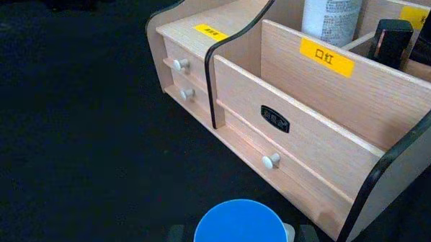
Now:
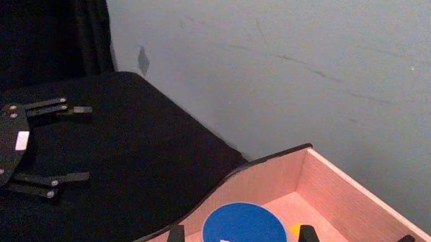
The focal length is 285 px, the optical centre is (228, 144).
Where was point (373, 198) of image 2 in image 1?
out of view
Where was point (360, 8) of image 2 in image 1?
out of view
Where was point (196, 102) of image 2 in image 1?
out of view
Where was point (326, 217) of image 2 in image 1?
out of view
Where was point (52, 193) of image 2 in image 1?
out of view
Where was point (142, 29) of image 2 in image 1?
out of view
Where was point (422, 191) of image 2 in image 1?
out of view
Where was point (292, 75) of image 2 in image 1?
out of view
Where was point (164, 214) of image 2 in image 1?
hidden
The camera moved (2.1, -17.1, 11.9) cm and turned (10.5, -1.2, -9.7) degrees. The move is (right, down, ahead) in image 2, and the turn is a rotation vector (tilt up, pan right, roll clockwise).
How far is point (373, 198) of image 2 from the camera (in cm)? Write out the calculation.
Match in image 1: out of view, so can't triangulate
Depth by eye: about 21.3 cm
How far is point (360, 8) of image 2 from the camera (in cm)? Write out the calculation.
Match in image 1: out of view, so can't triangulate
Depth by eye: about 25.3 cm
